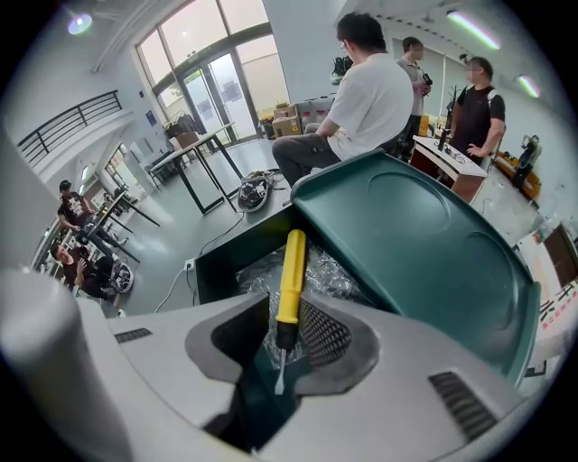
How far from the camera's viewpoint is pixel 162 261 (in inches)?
47.28

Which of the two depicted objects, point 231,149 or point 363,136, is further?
point 231,149

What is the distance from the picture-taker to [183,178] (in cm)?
118.2

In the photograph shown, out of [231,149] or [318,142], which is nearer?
[318,142]

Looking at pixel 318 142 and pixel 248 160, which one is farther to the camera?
pixel 248 160

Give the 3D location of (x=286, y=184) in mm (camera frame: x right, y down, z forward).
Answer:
(8, -514, 1589)

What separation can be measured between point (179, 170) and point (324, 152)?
4.480 feet

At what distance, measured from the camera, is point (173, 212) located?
181.3 cm

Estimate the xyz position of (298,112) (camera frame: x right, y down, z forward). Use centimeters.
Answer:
(25.6, -236.7, 230.7)

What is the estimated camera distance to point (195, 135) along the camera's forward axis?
36.43 inches

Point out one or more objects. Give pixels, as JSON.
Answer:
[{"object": "yellow-handled screwdriver", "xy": [290, 270]}, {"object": "open dark green drawer", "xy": [217, 256]}]

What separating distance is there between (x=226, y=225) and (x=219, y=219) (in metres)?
0.166

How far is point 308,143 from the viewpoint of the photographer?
743 millimetres

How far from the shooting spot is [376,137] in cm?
53.3

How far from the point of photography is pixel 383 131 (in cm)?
50.2

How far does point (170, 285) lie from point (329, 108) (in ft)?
12.131

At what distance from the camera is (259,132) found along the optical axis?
324.4cm

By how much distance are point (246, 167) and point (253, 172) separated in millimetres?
643
